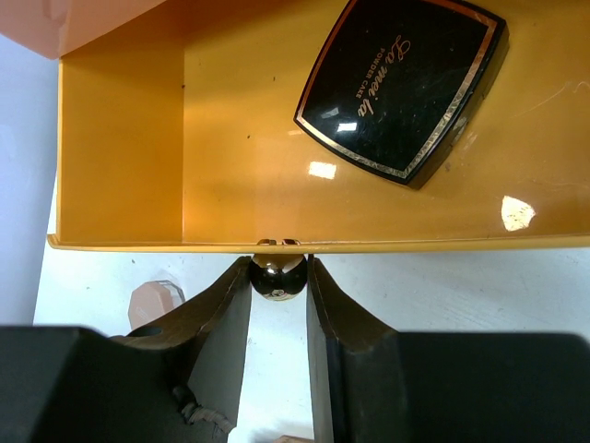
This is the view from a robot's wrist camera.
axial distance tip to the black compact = 45 mm.
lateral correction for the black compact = Right.
